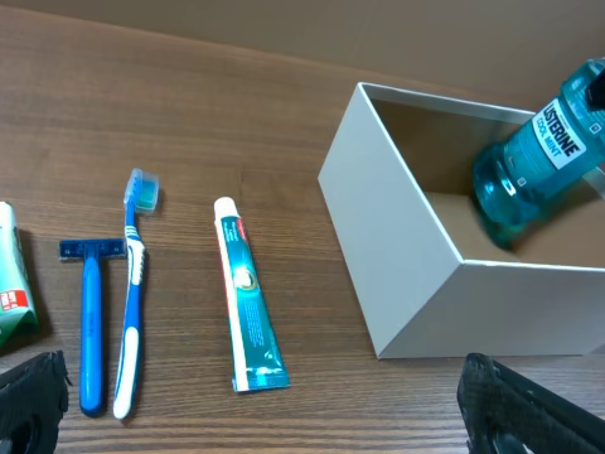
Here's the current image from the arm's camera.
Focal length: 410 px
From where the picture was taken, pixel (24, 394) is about 74 millimetres away.
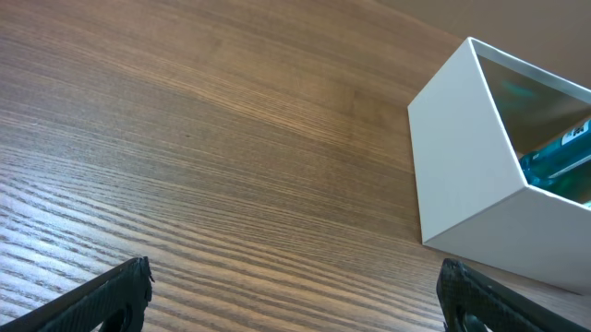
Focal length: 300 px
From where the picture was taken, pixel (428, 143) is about 302 millimetres away.
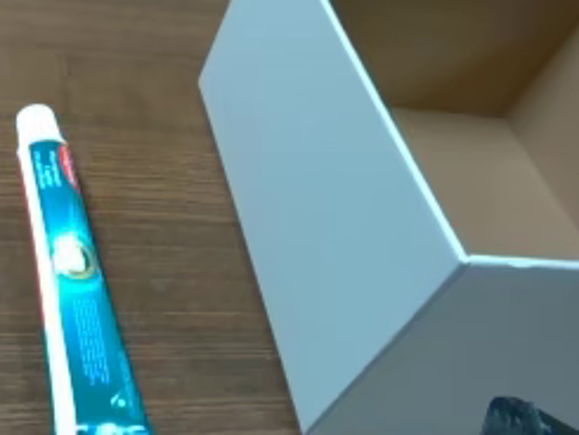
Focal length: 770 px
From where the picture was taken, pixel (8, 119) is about 315 millimetres away.
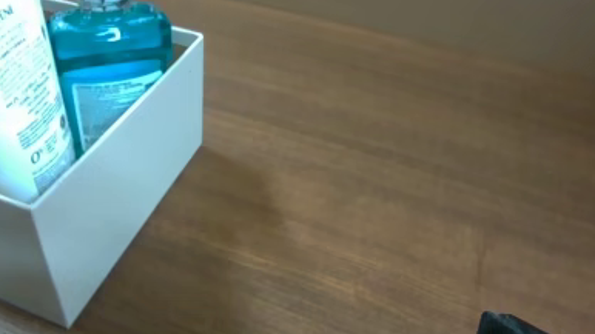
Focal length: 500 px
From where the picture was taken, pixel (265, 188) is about 389 millimetres away.
